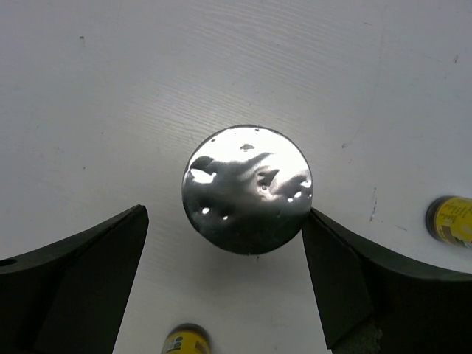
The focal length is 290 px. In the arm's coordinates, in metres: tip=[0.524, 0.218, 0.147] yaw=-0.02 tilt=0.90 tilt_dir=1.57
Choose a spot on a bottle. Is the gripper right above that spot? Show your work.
Bottle: pixel (450, 213)
Where the gripper would land: (223, 213)
Error right in the picture ≈ 0.187 m
Error up in the picture ≈ -0.007 m
Picture right, in the arm's axes = (cos(yaw), sin(yaw)) = (cos(-0.02), sin(-0.02)) = (1.000, -0.020)
Picture up, in the arm's axes = (-sin(yaw), cos(yaw)) = (0.020, 1.000)
Move = error right * picture right + error up * picture up = 0.187 * (1.000, -0.020) + (-0.007) * (0.020, 1.000) = (0.187, -0.011) m
Goal = tip + move = (0.524, 0.218) + (0.187, -0.011) = (0.711, 0.207) m
Distance to move = sqrt(0.187^2 + (-0.011)^2) = 0.187 m
Lined up (within 0.02 m)? 0.187 >= 0.02, so no
